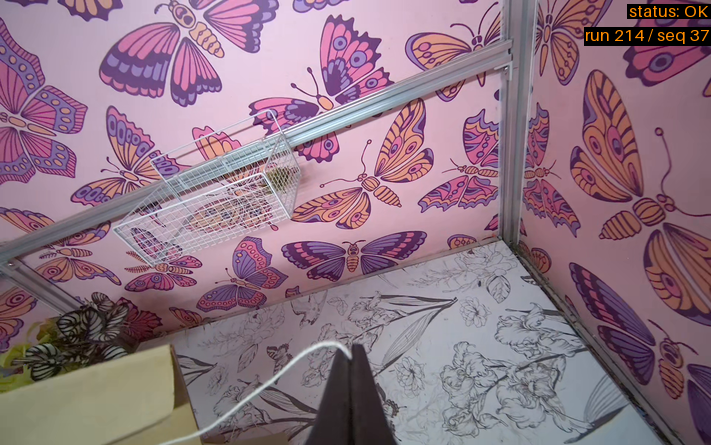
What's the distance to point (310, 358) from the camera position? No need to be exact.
56 centimetres

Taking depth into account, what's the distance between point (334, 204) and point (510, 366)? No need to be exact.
44 centimetres

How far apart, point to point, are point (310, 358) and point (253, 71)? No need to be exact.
56 centimetres

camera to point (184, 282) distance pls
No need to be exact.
70 centimetres

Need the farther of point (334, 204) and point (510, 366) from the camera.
point (334, 204)

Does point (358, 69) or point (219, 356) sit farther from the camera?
point (219, 356)

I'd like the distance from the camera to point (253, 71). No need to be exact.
44 centimetres

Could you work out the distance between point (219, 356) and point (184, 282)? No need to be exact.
22 centimetres

